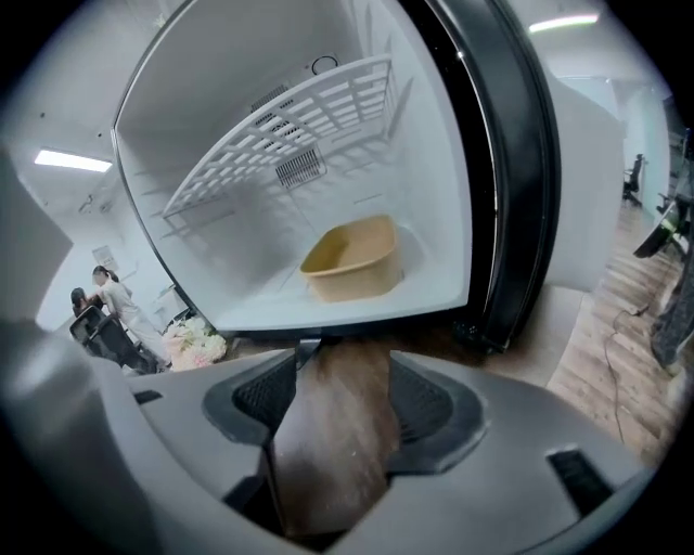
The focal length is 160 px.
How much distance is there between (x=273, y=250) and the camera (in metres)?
0.382

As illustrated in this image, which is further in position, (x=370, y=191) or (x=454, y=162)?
(x=370, y=191)

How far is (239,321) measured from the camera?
23.5cm

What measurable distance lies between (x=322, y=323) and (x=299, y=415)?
0.106 m

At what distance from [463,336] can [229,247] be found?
1.348 feet

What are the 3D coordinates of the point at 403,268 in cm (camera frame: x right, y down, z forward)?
(7.4, -0.7, 19.7)

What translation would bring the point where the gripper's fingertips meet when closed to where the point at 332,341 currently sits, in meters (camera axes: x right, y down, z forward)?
(-0.010, 0.042, 0.111)

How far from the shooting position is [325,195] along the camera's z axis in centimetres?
30.1

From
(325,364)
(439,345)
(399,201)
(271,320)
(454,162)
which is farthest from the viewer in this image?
(399,201)

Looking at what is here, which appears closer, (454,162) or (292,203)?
(454,162)

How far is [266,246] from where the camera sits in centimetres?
37.9

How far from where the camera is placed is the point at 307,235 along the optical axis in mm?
350

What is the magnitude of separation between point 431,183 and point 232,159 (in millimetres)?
231

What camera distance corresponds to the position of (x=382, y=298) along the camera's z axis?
0.170 metres

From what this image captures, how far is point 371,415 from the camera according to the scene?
12.3cm

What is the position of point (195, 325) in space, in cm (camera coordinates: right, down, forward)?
(-29.2, 10.2, 24.7)

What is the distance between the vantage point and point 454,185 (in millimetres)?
90

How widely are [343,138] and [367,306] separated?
28.3cm

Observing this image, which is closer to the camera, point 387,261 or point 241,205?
point 387,261

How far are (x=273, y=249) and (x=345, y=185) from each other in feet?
0.740

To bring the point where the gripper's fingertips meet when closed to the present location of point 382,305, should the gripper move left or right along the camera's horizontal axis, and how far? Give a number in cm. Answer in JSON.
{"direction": "right", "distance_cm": 4.6}

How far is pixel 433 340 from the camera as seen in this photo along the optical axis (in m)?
0.165

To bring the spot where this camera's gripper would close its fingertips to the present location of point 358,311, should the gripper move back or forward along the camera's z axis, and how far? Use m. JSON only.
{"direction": "forward", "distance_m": 0.063}

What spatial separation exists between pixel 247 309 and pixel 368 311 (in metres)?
0.215

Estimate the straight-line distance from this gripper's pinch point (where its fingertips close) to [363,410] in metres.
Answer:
0.085

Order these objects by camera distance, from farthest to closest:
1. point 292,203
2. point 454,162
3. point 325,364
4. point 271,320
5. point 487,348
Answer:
point 292,203 > point 271,320 > point 325,364 > point 487,348 > point 454,162

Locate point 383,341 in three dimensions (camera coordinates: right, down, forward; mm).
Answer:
(48, 84, 189)
